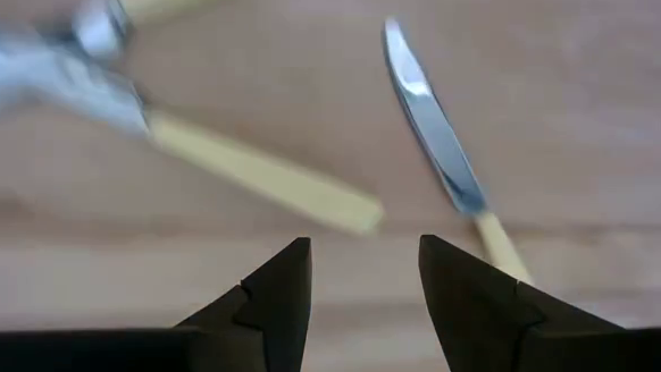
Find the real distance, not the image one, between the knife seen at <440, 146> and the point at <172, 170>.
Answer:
12 centimetres.
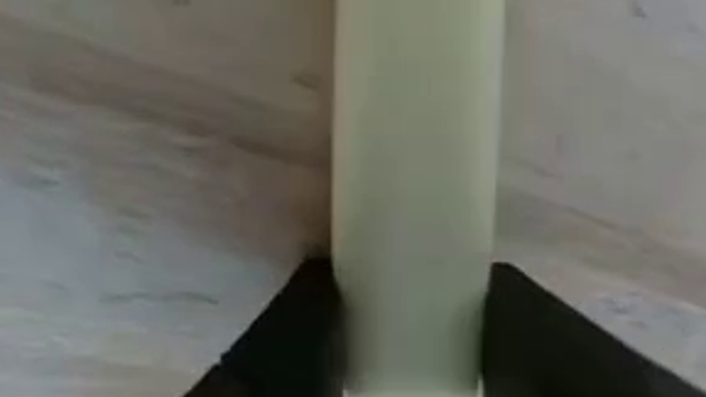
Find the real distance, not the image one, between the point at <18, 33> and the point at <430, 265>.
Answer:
5 centimetres.
